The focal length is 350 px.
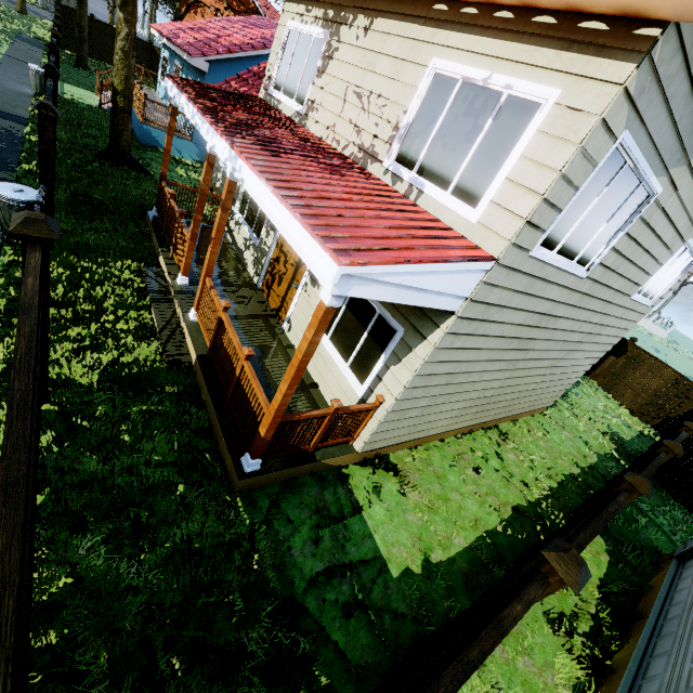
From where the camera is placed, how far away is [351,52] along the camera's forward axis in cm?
586

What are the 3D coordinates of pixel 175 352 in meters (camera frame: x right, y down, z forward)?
(-2.87, 0.10, 5.84)

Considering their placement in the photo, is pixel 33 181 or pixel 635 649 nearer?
pixel 635 649

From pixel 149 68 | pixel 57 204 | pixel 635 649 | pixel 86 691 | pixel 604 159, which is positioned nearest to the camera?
pixel 86 691

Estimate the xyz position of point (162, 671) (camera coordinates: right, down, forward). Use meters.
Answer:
(-1.60, 2.83, 3.02)

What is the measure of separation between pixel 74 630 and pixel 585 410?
14.8 metres

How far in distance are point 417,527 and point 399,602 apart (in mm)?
1188

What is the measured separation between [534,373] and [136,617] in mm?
7648

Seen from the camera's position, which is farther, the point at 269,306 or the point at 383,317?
the point at 269,306

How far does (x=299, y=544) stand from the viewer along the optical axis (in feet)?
14.5

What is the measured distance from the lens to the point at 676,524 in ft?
29.8

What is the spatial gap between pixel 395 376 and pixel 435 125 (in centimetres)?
342

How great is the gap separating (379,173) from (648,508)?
1036 cm

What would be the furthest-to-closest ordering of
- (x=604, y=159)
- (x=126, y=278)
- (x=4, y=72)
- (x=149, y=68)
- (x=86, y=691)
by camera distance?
(x=149, y=68), (x=4, y=72), (x=126, y=278), (x=604, y=159), (x=86, y=691)

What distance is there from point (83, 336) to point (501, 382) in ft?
24.5

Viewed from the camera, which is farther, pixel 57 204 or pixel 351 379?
pixel 57 204

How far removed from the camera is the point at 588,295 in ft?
19.7

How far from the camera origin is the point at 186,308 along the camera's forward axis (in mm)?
6574

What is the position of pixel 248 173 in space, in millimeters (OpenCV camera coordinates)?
(-1171, -2064, 4141)

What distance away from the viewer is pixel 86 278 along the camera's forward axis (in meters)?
6.40

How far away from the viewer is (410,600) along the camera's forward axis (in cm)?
446

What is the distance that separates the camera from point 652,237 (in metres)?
5.69

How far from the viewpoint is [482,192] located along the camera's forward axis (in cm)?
407
